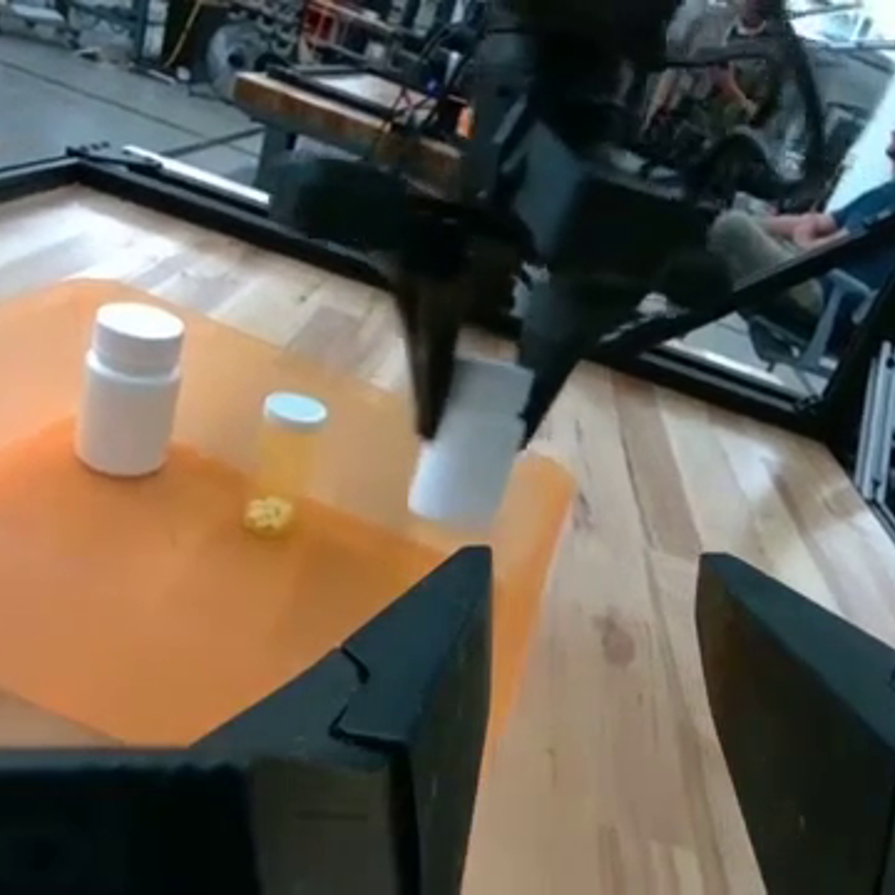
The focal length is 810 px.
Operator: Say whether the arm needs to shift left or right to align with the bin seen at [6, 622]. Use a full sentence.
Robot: Relative to my fingers, the bin seen at [6, 622] is on my left.
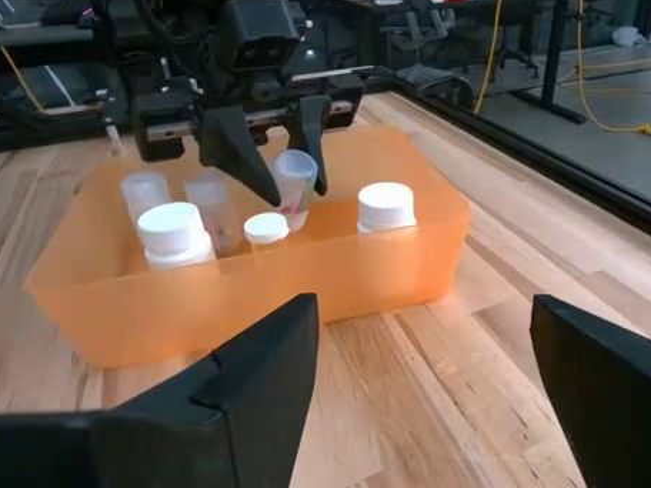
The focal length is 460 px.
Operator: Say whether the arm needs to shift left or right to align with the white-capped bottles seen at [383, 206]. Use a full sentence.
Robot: Relative to my fingers, the white-capped bottles seen at [383, 206] is on my left.
